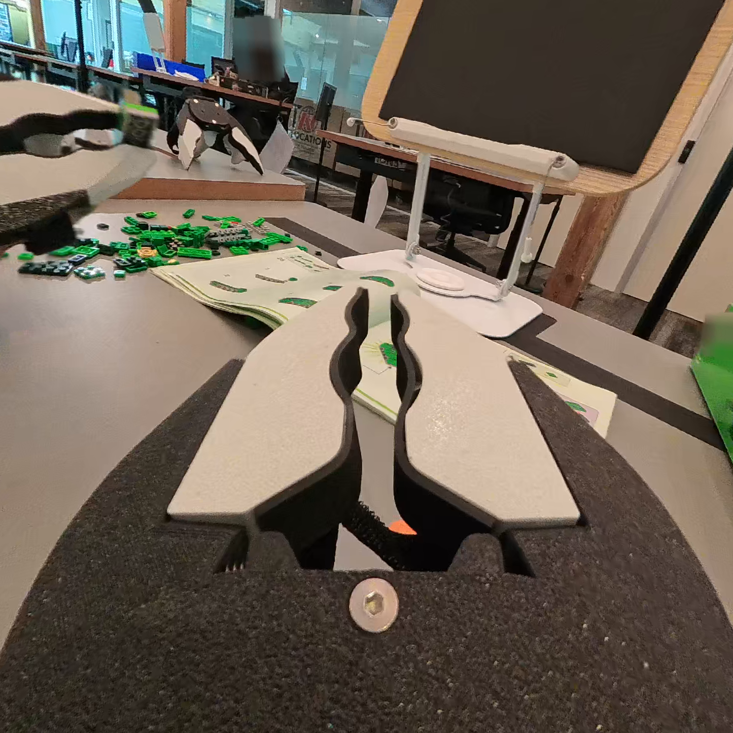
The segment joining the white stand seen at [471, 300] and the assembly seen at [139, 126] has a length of 35.7 cm.
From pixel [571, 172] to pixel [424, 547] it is 33.3 cm.
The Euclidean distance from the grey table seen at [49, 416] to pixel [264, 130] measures 375.9 cm.
